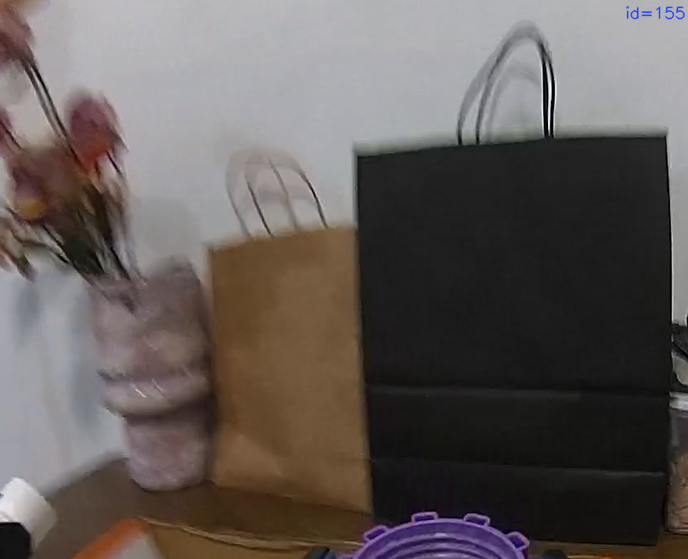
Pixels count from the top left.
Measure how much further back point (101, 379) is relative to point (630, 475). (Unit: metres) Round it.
0.23
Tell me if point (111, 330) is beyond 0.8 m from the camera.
no
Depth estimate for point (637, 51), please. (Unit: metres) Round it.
0.48
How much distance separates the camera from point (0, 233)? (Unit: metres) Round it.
0.60
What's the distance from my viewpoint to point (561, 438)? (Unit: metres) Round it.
0.44
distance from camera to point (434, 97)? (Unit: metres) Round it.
0.57
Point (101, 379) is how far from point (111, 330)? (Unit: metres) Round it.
0.07
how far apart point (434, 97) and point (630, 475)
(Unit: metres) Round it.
0.39
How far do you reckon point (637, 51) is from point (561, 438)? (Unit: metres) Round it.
0.36
